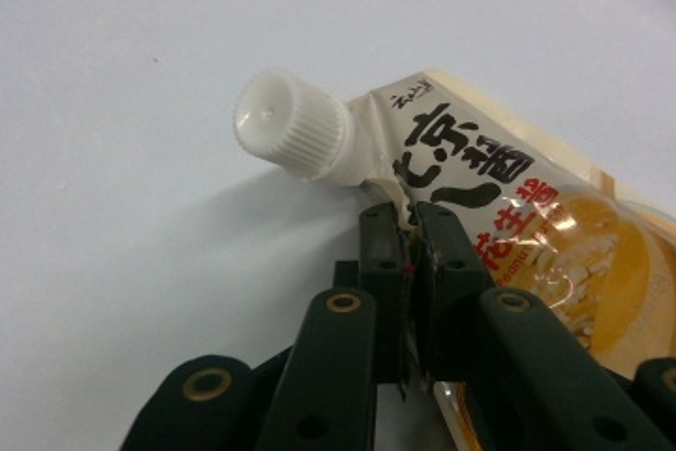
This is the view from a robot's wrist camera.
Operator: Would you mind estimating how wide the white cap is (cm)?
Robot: 1.7 centimeters.
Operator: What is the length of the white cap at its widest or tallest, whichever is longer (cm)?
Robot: 2.5 centimeters.
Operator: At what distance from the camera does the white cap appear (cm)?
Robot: 7.7 centimeters.
